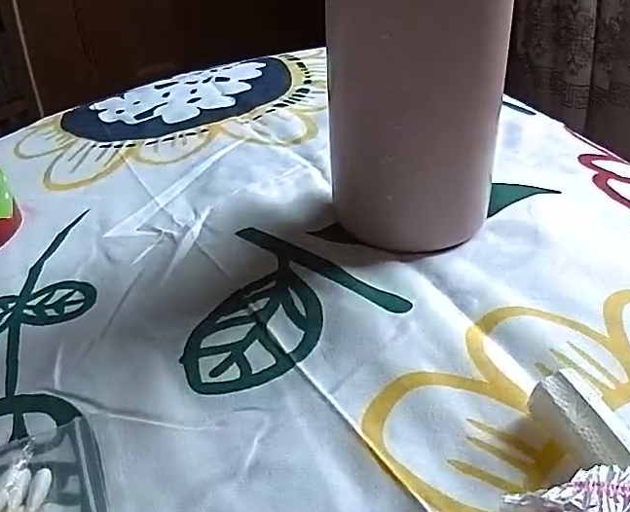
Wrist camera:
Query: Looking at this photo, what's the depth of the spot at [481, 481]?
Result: around 14.0 cm
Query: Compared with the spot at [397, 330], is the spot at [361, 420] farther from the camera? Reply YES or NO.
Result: NO
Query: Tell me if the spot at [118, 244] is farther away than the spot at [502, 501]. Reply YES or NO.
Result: YES
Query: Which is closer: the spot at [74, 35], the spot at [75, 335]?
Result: the spot at [75, 335]
